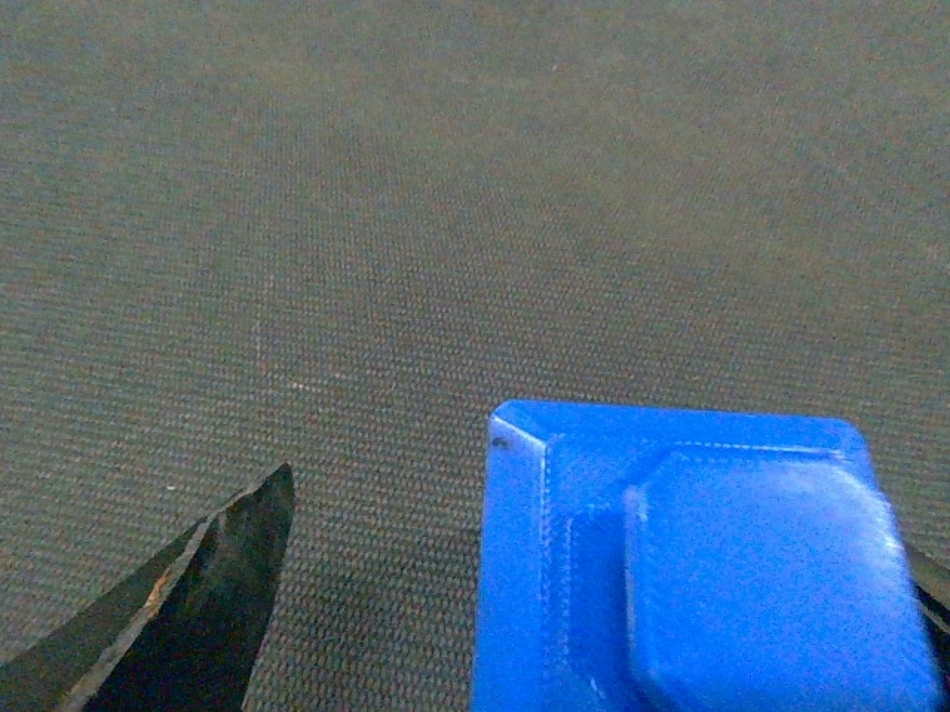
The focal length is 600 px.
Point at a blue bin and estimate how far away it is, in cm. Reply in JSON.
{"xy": [685, 559], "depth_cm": 5.6}
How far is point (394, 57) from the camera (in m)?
0.213
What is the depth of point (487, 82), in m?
0.206
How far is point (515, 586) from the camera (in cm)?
6.2
